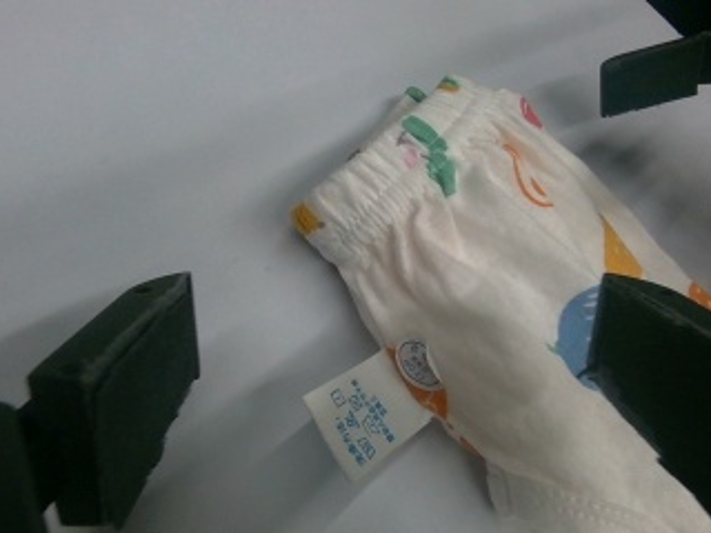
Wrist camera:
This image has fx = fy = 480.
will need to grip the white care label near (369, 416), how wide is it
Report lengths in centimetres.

2.3 centimetres

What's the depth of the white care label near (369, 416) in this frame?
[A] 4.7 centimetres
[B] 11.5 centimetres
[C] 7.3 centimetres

B

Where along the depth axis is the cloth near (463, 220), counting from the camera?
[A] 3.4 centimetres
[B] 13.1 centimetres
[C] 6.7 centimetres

B

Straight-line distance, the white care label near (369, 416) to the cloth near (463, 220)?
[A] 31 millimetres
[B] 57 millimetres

B

